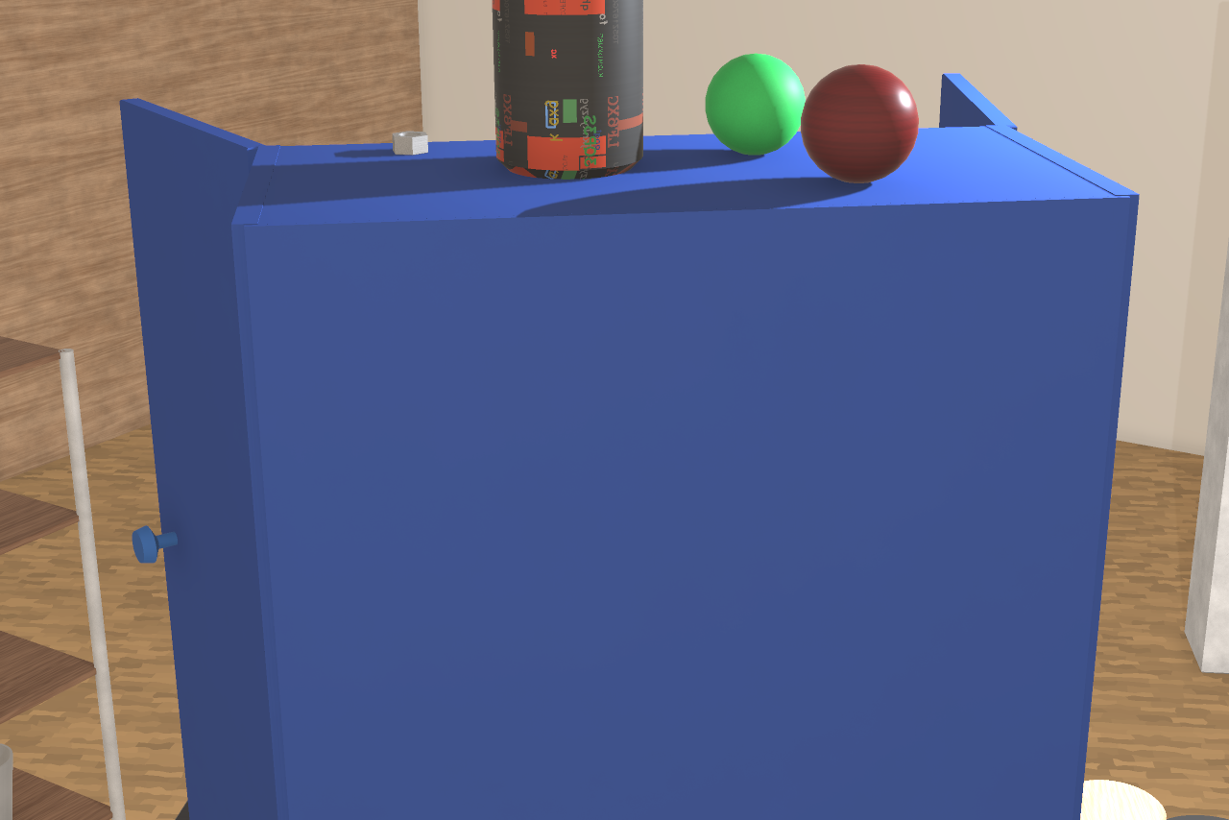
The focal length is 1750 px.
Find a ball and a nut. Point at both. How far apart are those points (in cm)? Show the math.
Ball: at (755, 104), depth ≈ 96.5 cm
Nut: at (410, 143), depth ≈ 100.3 cm
Difference in the image plane ≈ 19.5 cm
Depth difference = 100.3 − 96.5 = 3.8 cm
Distance = √(difference in the image plane² + depth difference²) = √(19.5² + 3.8²) = 19.9 cm
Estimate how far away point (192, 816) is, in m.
1.378
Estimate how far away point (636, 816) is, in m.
0.972
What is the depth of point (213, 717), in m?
1.286
